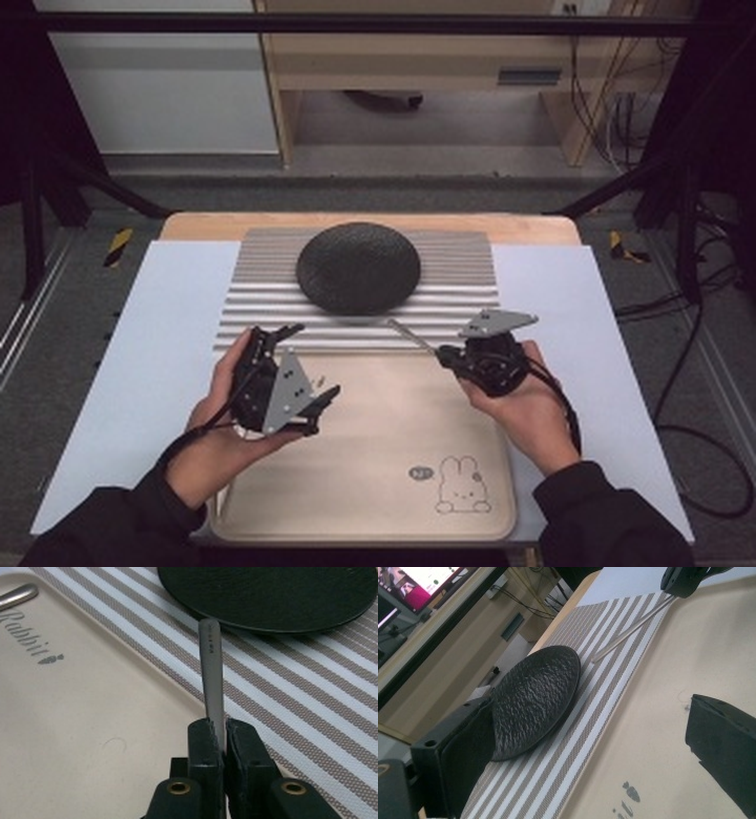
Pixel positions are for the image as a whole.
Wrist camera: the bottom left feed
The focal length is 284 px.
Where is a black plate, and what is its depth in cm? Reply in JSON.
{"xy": [270, 592], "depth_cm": 26.7}
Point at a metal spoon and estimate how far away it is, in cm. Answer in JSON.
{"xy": [213, 670], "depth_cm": 11.5}
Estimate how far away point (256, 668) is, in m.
0.226
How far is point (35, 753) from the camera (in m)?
0.181
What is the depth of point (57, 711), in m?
0.199
